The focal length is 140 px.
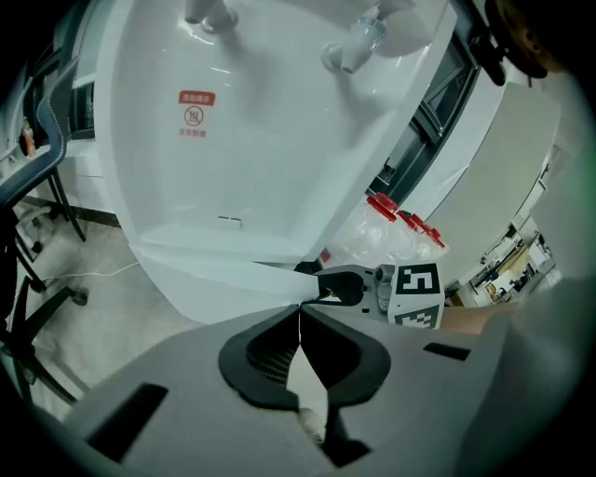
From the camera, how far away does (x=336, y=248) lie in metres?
0.514

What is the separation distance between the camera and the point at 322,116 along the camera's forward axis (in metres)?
0.113

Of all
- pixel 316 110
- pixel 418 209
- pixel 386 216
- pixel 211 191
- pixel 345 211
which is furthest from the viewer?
pixel 418 209

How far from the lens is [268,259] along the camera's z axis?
20.6 cm

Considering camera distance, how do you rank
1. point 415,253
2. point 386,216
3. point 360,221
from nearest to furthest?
point 386,216 < point 360,221 < point 415,253

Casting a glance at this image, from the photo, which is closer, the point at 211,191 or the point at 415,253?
the point at 211,191

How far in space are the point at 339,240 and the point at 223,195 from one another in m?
0.431

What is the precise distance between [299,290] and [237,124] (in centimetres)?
22.4

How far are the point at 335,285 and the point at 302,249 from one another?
0.102m

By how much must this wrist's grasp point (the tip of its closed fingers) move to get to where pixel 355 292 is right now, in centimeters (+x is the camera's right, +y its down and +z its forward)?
(9.6, 4.8, 12.4)

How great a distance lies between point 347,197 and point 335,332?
5.83 inches

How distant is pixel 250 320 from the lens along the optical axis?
0.253ft

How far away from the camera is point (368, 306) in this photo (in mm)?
173

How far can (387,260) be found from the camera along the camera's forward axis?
1.917 ft

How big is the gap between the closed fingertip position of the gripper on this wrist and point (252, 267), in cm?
11.3

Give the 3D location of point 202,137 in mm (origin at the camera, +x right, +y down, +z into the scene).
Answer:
(-92, -96, 104)

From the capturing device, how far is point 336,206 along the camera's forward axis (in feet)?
0.579

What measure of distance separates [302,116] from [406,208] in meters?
1.218

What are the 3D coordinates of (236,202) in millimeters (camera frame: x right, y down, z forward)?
(-78, -43, 167)

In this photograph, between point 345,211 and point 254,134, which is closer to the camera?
point 254,134

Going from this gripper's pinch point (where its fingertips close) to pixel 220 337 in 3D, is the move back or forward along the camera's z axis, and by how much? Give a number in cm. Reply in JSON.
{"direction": "back", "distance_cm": 5.2}

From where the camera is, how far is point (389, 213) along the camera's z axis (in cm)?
38.4

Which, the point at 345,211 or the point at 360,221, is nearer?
the point at 345,211

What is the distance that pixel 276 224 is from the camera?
8.14 inches

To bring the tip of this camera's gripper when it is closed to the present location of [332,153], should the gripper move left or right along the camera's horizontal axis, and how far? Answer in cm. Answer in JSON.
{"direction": "right", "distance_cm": 3.2}

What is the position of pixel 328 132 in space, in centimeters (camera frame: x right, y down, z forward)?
(3.2, -10.8, 12.5)
